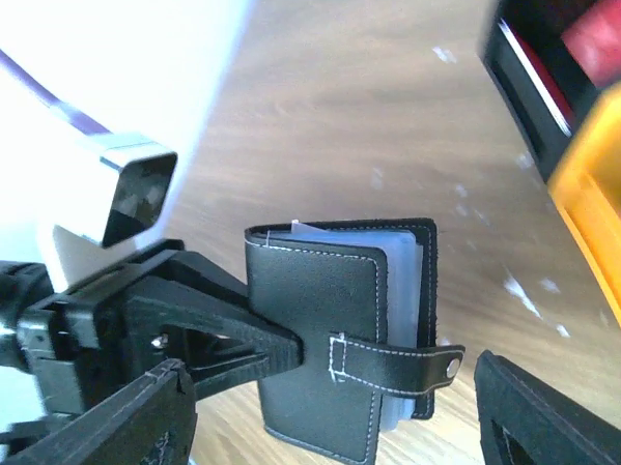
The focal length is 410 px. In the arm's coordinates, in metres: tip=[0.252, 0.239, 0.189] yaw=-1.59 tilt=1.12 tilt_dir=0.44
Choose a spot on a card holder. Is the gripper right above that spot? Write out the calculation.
Card holder: at (321, 332)
Spot straight below the gripper: (565, 414)
Error right in the picture ≈ -0.054 m
Error up in the picture ≈ 0.031 m
Picture right, in the arm's axes = (cos(yaw), sin(yaw)) = (cos(-1.59), sin(-1.59)) = (-0.019, -1.000)
Picture up, in the arm's axes = (-sin(yaw), cos(yaw)) = (1.000, -0.019)
Move = error right · picture right + error up · picture up = -0.054 · (-0.019, -1.000) + 0.031 · (1.000, -0.019) = (0.032, 0.053) m
New position = tip + move = (0.252, 0.239) + (0.032, 0.053) = (0.284, 0.292) m
Distance to move = √(0.032² + 0.053²) = 0.062 m
Lined up (within 0.02 m)? 0.062 ≥ 0.02, so no
